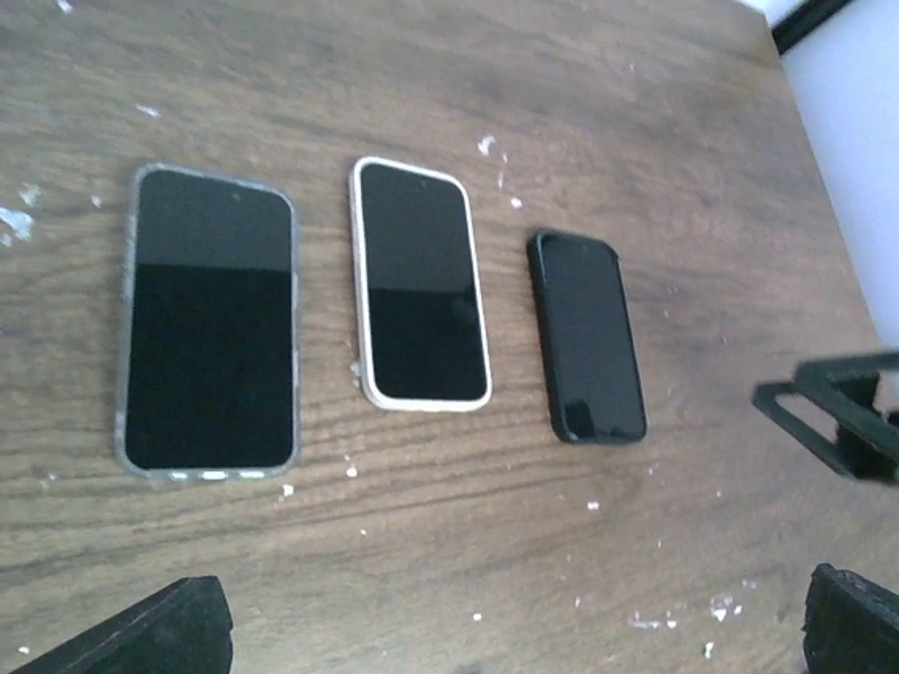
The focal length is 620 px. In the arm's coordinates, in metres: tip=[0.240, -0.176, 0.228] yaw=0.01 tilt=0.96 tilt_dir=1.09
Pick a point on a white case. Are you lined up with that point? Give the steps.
White case: pixel (421, 285)
Spot straight below the gripper: (234, 620)
Offset right in the picture ≈ 0.073 m
Offset up in the picture ≈ 0.180 m
Picture right, in the arm's axes = (cos(yaw), sin(yaw)) = (cos(0.01), sin(0.01)) = (1.000, 0.010)
Picture up, in the arm's axes = (-sin(yaw), cos(yaw)) = (-0.010, 1.000)
Move = offset right * picture right + offset up * picture up = 0.073 * (1.000, 0.010) + 0.180 * (-0.010, 1.000) = (0.071, 0.181) m
Goal = tip + move = (0.240, -0.176) + (0.071, 0.181) = (0.311, 0.005) m
Distance to move = sqrt(0.071^2 + 0.181^2) = 0.194 m
Lined up (within 0.02 m)? 0.194 >= 0.02, so no
